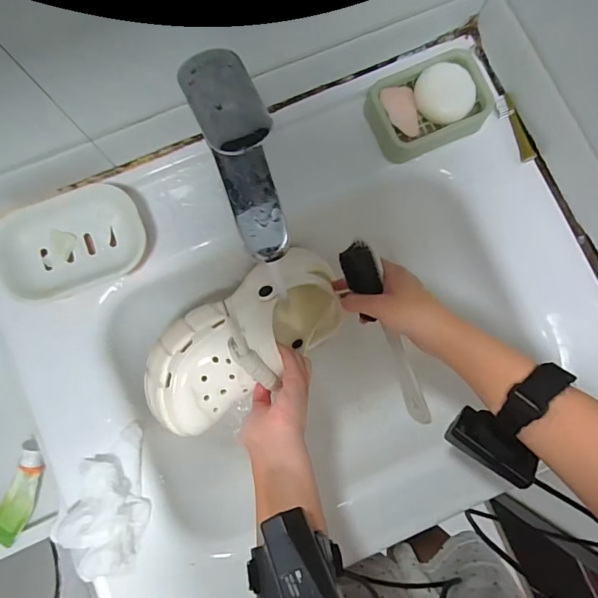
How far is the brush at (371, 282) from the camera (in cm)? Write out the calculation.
Edges: (356, 240), (416, 421)
True size across the line of sight ~ 20.2 cm
Size in the image = sqrt((416 - 356)**2 + (421 - 240)**2) = 191 px
Focal length ~ 410 px
Depth = focal length * true size / size in the image = 410 * 20.2 / 191 = 43.4 cm
